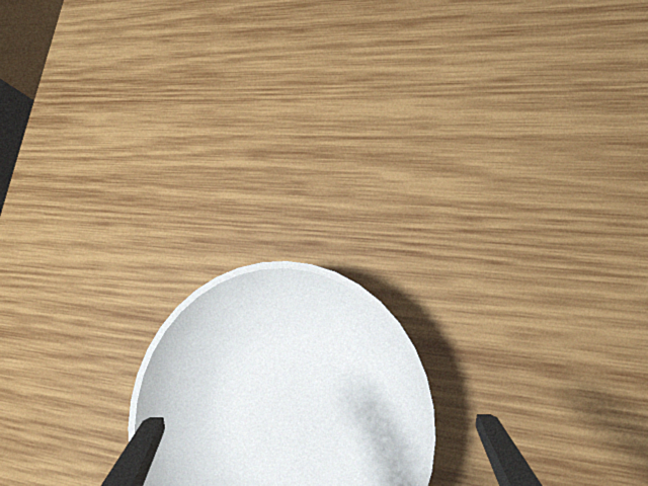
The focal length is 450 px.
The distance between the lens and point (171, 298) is 24 cm.
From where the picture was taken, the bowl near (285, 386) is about 21 cm away.
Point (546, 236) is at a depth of 20 cm.
